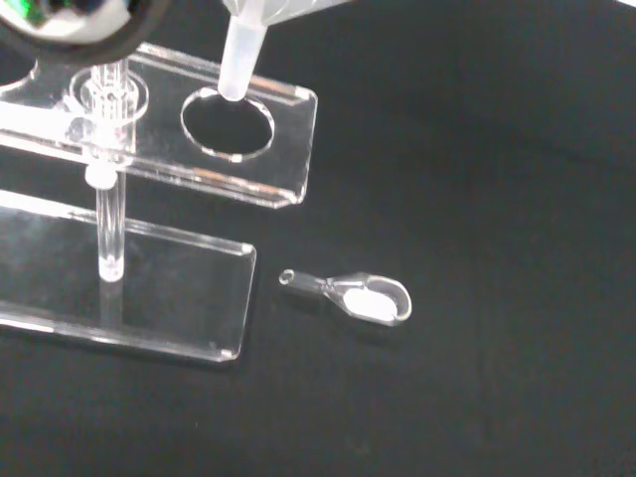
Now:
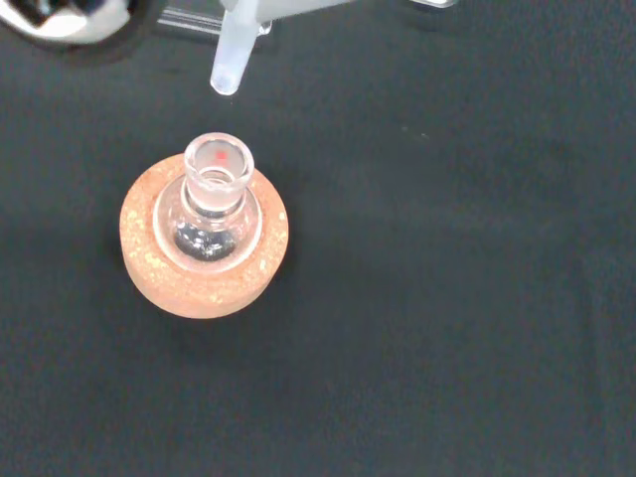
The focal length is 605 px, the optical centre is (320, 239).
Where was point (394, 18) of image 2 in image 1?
[347, 335]
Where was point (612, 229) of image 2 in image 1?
out of view
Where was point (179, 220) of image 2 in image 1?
out of view
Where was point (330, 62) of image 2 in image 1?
[288, 380]
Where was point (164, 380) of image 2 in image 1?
out of view
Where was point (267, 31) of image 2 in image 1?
[236, 352]
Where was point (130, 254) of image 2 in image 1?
out of view
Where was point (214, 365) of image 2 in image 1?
out of view
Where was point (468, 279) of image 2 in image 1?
out of view
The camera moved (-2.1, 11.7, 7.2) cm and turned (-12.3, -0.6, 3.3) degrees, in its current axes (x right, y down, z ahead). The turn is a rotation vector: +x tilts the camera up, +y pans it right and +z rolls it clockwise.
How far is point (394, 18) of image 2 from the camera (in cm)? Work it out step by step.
Same point in image 1: (347, 335)
Lens distortion: small
Corrected for the turn = (347, 335) rotated by (12.3, 0.6, -3.3) degrees = (355, 202)
Parallax in y = 202 - 18 = 184 px
Pixels from centre = 202 - 239 = -37 px
Depth = (focal length * move down - pixels from centre * move ahead) / parallax = (605 * 11.7 - (-37) * 7.2) / 184 = (7078.5 - (-266.4)) / 184 = 7344.9 / 184 = 39.9 cm
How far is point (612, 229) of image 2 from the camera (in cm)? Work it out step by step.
Same point in image 1: out of view, so can't triangulate
Depth: about 38.4 cm
